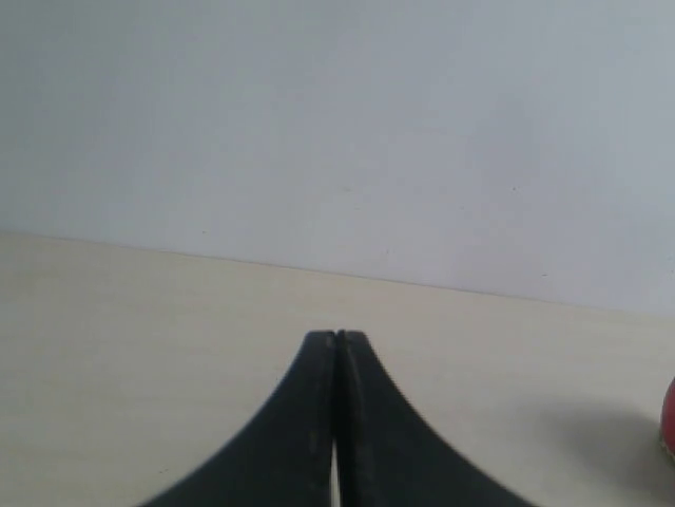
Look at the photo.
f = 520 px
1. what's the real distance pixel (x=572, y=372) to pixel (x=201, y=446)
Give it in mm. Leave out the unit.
431
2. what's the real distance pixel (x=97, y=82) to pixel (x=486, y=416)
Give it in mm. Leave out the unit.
535
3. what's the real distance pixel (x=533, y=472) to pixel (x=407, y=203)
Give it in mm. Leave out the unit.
354
